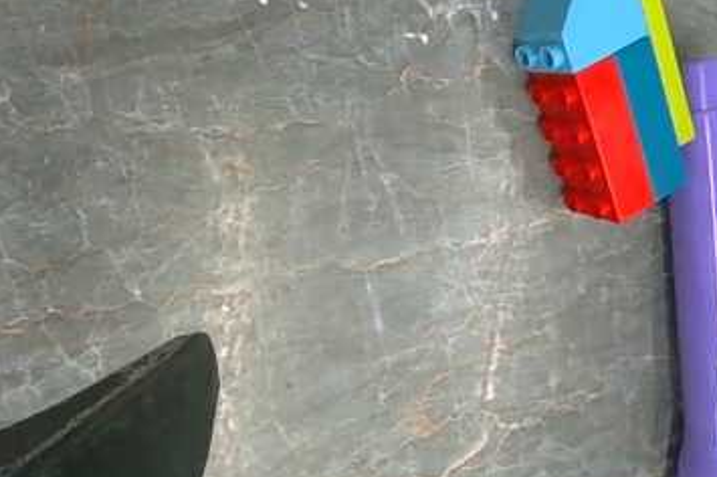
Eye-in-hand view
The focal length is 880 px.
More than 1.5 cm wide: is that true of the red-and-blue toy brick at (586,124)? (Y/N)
Y
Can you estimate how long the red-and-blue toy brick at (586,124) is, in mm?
60 mm
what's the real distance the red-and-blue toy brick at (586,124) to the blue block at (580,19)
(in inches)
1.5 in
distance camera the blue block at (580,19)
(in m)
0.316 m
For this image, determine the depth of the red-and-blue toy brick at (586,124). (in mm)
329 mm
